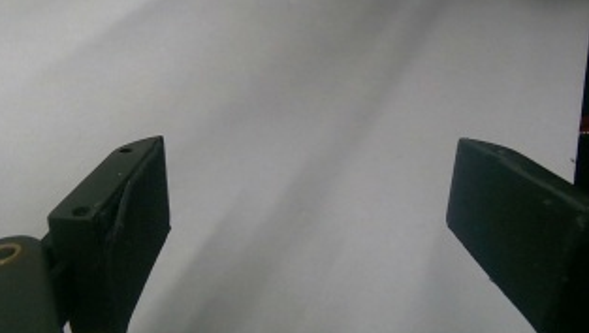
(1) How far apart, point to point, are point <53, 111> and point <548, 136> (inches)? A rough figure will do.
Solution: 8
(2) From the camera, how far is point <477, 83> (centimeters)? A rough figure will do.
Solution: 21
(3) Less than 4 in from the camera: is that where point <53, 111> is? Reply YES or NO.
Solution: NO.
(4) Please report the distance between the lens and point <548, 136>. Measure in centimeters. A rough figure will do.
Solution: 19
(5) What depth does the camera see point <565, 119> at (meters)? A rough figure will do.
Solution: 0.20
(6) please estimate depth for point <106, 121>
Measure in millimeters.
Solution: 152
